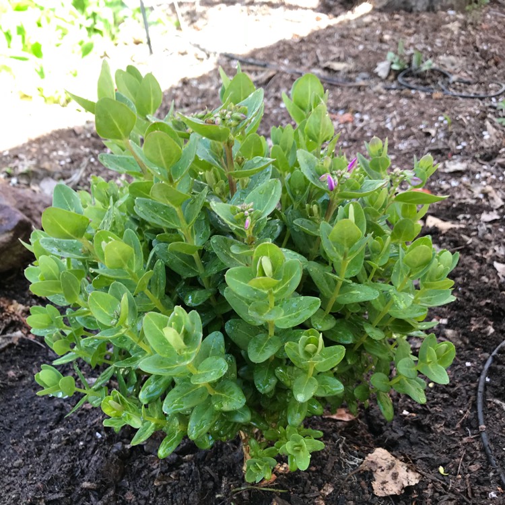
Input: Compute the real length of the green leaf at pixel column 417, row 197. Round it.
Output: 4cm
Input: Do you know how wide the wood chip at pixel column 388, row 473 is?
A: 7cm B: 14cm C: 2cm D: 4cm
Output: D
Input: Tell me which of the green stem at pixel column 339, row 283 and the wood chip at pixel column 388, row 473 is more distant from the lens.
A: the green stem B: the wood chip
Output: B
